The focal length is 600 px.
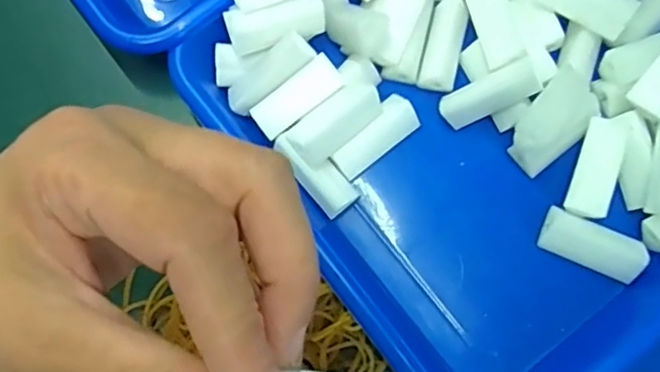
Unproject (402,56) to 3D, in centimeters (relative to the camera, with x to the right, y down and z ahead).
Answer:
(3.5, -6.3, 29.1)

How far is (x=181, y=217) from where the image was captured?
0.13 metres

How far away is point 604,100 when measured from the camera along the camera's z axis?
0.963ft

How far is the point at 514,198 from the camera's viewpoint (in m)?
0.29

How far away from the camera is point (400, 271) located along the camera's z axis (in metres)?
0.29

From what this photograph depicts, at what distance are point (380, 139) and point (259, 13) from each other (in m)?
0.08

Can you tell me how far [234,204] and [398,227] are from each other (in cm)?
15.8

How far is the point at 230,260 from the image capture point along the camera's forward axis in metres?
0.13

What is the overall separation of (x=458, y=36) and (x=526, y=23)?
0.03 metres

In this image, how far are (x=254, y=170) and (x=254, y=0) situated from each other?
0.505 feet

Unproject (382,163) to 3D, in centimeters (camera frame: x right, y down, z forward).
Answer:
(2.6, -1.1, 29.4)

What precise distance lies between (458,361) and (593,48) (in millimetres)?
165

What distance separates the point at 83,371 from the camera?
0.14m

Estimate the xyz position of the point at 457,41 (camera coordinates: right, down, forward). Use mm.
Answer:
(64, -73, 301)

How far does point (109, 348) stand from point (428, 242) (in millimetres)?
179

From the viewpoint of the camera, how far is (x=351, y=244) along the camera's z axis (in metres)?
0.29

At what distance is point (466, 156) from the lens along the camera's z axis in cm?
29.6

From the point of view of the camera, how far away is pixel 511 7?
295 millimetres

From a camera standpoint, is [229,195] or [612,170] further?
[612,170]

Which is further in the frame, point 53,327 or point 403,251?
point 403,251
